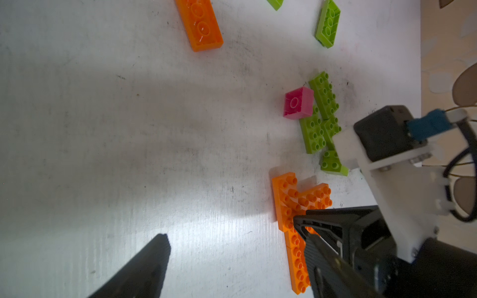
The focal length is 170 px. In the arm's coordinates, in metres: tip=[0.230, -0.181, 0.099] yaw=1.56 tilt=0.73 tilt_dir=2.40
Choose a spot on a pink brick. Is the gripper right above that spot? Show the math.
Pink brick: pixel (298, 103)
Spot straight below the gripper: (193, 205)
Error right in the image ≈ 0.123 m
Error up in the image ≈ 0.110 m
Image right, in the arm's axes = (cos(yaw), sin(yaw)) = (cos(1.56), sin(1.56)) = (0.011, 1.000)
Image up, in the arm's axes = (-sin(yaw), cos(yaw)) = (-1.000, 0.011)
Move = error right × image right + error up × image up = 0.123 × (0.011, 1.000) + 0.110 × (-1.000, 0.011) = (-0.109, 0.124) m
New position = tip + move = (0.230, -0.181) + (-0.109, 0.124) = (0.121, -0.057) m
Length of the move = √((-0.109)² + 0.124²) = 0.165 m
Lined up (within 0.02 m)? 0.165 ≥ 0.02, so no
